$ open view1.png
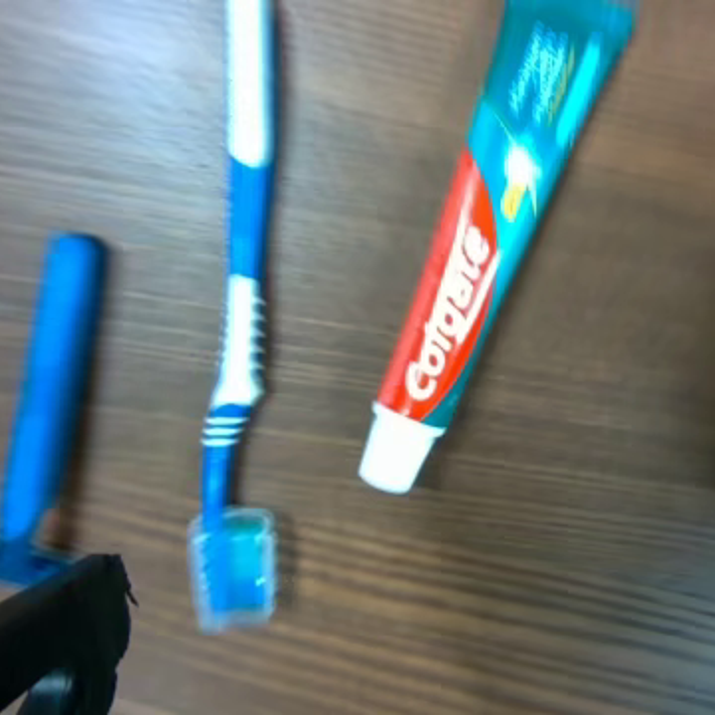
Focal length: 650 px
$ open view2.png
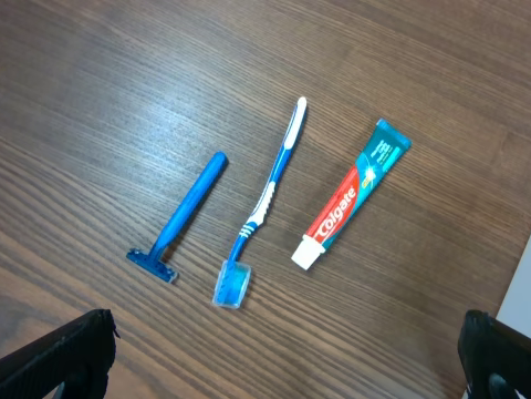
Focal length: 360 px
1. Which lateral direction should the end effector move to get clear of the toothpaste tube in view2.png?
Left
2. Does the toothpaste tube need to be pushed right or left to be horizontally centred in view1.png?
Left
